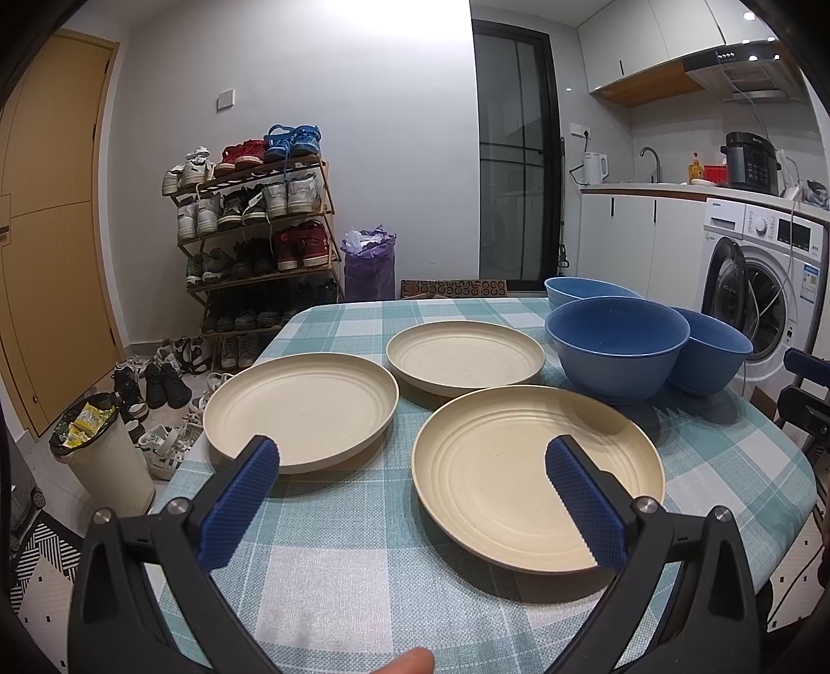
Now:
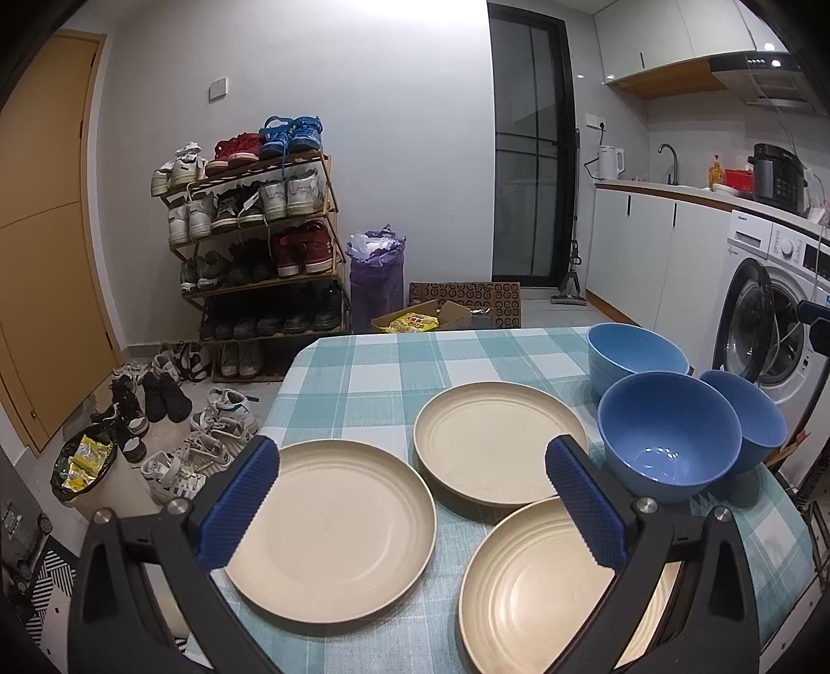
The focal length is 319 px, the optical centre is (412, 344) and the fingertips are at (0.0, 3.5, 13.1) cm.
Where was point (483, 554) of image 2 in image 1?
[439, 426]
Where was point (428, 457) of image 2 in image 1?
[399, 367]
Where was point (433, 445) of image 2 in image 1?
[405, 362]
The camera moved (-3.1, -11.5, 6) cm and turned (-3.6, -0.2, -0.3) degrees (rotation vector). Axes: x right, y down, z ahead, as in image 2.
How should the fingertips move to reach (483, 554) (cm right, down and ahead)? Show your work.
Match in image 1: (439, 426)
Lens distortion: too large to triangulate
Depth ≈ 20.6 cm
Right of the camera ≈ 5.5 cm
Down from the camera ≈ 16.4 cm
From the fingertips = (right, down, depth) - fingertips = (5.5, 16.4, 20.6) - (0.0, 3.5, 13.1) = (5.5, 12.9, 7.5) cm
Would the fingertips close on that exact spot? no
